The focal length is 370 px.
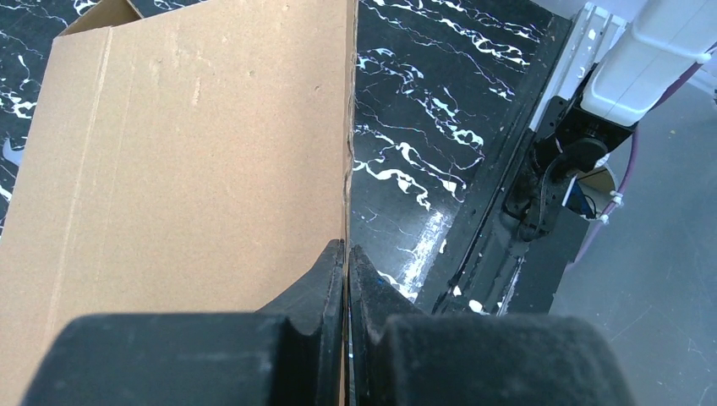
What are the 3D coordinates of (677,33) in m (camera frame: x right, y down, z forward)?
(0.247, -0.131, 0.274)

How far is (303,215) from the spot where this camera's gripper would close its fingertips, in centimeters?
3.6

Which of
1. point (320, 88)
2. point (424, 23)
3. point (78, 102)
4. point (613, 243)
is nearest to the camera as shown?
point (320, 88)

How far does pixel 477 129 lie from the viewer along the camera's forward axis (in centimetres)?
50.9

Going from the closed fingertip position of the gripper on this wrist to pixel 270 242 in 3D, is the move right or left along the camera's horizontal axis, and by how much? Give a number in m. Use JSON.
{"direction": "left", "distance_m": 0.037}

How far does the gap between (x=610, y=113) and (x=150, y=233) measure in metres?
0.412

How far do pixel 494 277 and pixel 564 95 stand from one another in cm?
30.0

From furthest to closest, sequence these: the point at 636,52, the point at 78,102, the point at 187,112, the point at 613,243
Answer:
1. the point at 613,243
2. the point at 636,52
3. the point at 78,102
4. the point at 187,112

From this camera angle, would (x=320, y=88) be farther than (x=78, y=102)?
No

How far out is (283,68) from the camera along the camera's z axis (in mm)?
204

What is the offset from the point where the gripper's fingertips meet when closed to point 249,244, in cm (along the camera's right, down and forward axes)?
(-4.9, 0.1, 3.4)

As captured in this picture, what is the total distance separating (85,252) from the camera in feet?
0.705

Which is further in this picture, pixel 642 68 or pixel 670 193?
pixel 670 193

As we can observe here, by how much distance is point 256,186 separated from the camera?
192 mm

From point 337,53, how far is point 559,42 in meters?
0.533

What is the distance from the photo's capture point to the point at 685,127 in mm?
549

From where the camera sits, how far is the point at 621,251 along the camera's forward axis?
0.487m

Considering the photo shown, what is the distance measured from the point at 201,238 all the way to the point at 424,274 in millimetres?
314

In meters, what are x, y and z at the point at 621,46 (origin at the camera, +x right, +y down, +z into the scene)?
(0.230, -0.136, 0.307)

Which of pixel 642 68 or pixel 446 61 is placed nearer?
pixel 642 68

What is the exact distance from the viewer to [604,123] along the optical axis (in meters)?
0.367

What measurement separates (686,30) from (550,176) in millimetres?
232

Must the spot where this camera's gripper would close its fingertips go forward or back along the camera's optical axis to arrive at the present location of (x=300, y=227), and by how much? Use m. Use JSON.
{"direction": "forward", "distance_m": 0.025}

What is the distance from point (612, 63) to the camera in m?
0.320

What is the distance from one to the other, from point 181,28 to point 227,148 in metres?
0.100

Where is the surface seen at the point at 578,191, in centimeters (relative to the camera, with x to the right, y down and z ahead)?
(31.5, -2.1, 50.2)

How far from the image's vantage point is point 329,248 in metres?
0.134
